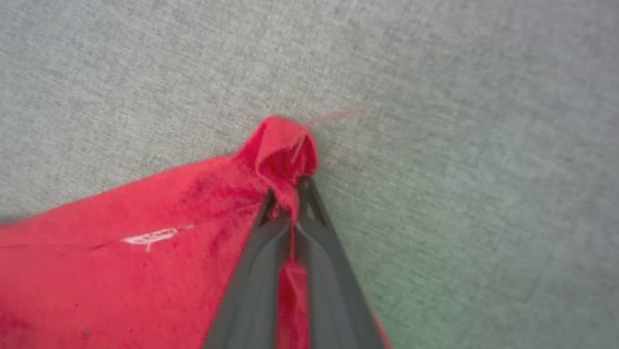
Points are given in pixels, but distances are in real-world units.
[request] I'm wondering how far the point at 91,306 is from the point at 314,126.
[reply] 10.8 centimeters
[request] is the camera less than 20 centimeters away from the point at 314,126
Answer yes or no.
[reply] yes
[request] Can you tell how far the point at 91,306 is from the camera?
[reply] 10.3 centimeters
[request] How far is the point at 397,177 away from the point at 242,206?
[reply] 5.3 centimeters
[request] what depth is the point at 242,206 at
[reply] 9.8 centimeters
[request] What's the camera's distance to the point at 503,12?
[reply] 9.1 centimeters
[request] Please report the distance between the lens and the point at 303,204.
[reply] 8.5 centimeters
[request] Distance of the point at 397,177 from camera < 23 centimeters? Answer yes or no.
[reply] yes
